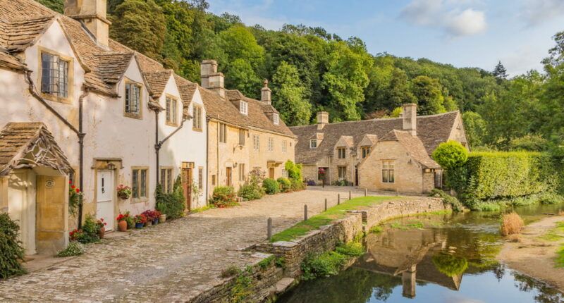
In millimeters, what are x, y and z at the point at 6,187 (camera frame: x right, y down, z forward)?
(-6388, 842, 8688)

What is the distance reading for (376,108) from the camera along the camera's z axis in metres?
68.1

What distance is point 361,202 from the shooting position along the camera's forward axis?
24812 millimetres

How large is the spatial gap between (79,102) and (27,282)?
20.6ft

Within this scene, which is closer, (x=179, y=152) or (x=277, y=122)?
(x=179, y=152)

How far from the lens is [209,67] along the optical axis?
30828 mm

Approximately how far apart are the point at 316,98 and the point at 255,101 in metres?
26.8

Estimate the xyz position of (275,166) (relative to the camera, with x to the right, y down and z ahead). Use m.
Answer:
(-0.62, 1.41, 34.72)

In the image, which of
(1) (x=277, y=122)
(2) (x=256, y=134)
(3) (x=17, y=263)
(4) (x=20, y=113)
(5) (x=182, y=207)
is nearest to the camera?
(3) (x=17, y=263)

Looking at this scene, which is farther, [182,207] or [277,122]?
[277,122]

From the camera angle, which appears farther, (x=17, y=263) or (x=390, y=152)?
(x=390, y=152)

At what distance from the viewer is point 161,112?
17266 mm

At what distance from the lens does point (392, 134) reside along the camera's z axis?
1396 inches

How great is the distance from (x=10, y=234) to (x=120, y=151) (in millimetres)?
6176

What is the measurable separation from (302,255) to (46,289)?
7510mm

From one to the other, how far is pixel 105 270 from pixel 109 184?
18.0ft

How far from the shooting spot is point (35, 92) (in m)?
10.5

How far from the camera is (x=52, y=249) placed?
34.2ft

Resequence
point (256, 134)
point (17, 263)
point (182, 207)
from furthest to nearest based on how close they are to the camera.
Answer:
point (256, 134) → point (182, 207) → point (17, 263)

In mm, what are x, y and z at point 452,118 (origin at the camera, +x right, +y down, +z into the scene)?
(18716, -3681, 41156)

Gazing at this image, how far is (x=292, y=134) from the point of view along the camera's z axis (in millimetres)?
38625

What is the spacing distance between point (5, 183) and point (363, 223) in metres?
16.8

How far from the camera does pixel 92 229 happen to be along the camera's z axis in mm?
12359
